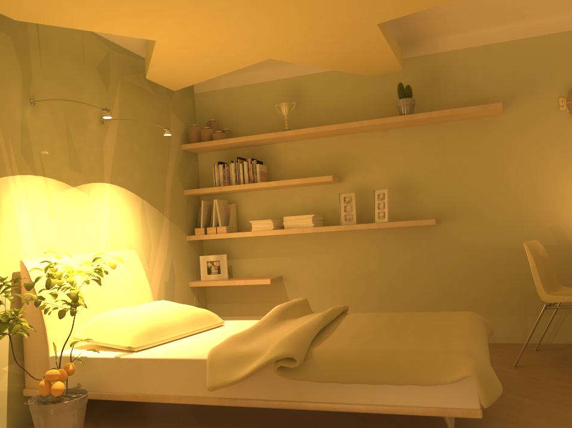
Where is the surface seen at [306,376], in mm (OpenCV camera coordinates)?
(84, 679, 2242)

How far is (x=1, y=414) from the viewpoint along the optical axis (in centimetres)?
272

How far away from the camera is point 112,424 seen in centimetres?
280

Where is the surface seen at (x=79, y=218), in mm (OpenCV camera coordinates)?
(-1307, 31, 3379)

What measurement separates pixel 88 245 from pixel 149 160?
99 cm

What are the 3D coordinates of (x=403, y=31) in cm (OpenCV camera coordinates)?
(88, -137, 403)

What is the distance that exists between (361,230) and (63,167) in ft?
7.73

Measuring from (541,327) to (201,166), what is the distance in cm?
312

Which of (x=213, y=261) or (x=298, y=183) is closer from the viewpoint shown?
(x=298, y=183)

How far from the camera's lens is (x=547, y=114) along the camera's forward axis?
4.02 meters

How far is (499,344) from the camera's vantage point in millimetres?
4050

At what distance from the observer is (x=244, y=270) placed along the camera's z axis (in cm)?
479

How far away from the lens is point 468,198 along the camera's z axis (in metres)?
4.19

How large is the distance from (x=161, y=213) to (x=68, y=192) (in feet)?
3.49

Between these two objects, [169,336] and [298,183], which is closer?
[169,336]

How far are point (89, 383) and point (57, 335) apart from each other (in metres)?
0.36

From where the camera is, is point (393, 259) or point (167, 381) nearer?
point (167, 381)

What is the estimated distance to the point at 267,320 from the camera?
2943mm

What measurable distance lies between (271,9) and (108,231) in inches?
71.9

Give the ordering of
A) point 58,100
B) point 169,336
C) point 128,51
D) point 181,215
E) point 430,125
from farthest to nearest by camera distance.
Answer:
point 181,215 → point 430,125 → point 128,51 → point 58,100 → point 169,336

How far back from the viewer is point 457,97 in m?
4.23

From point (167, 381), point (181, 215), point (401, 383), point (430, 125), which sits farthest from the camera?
point (181, 215)

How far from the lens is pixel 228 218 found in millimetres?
4753
